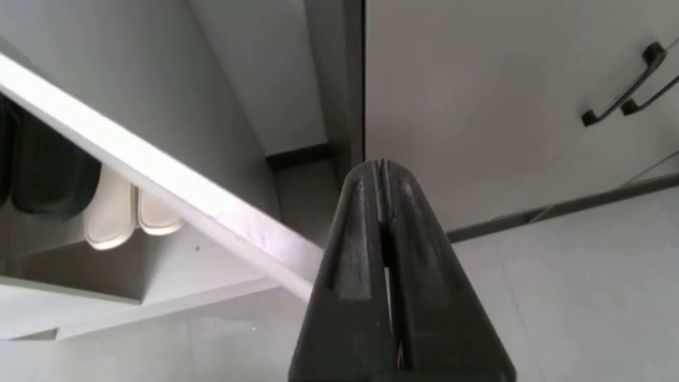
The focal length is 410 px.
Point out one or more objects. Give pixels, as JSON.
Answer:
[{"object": "white slippers", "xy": [118, 212]}]

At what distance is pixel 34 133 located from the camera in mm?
413

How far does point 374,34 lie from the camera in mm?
264

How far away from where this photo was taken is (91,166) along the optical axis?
414 mm

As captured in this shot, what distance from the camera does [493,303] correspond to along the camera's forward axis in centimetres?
95.3

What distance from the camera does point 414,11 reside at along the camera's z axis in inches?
9.97
